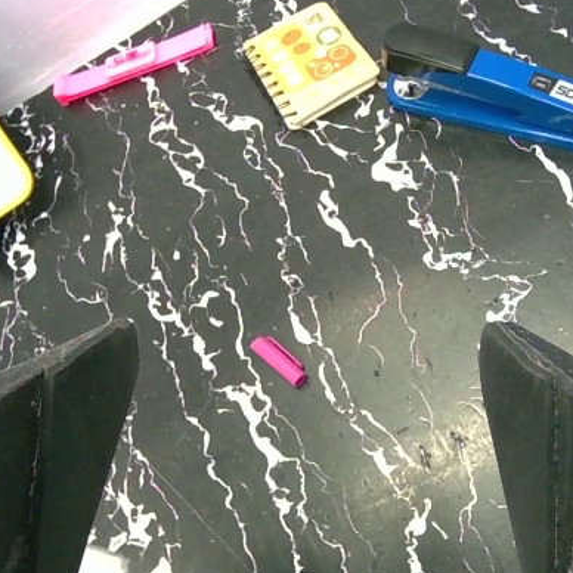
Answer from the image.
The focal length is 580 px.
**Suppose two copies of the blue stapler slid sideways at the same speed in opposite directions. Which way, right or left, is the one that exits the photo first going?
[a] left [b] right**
[b] right

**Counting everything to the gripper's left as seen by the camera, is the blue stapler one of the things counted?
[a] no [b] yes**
[a] no

